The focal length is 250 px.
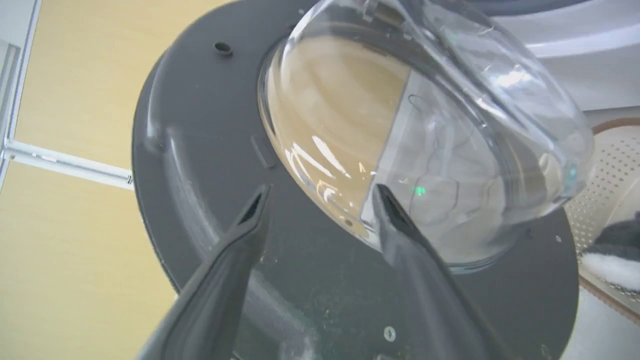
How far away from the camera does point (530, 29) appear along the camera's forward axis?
330 mm

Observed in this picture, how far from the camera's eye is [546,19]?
12.11 inches

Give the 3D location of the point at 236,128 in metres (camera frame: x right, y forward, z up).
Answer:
(-0.060, 0.178, 0.035)

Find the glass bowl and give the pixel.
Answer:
(425,130)

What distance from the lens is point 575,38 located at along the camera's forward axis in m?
0.31

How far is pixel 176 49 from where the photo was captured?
18.8 centimetres

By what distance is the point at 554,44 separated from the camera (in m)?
0.34

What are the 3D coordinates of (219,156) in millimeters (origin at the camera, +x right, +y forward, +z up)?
(-66, 164, 13)

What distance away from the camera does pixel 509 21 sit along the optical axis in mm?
330

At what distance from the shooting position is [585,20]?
0.935 ft

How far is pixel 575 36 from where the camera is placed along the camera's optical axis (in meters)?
0.31
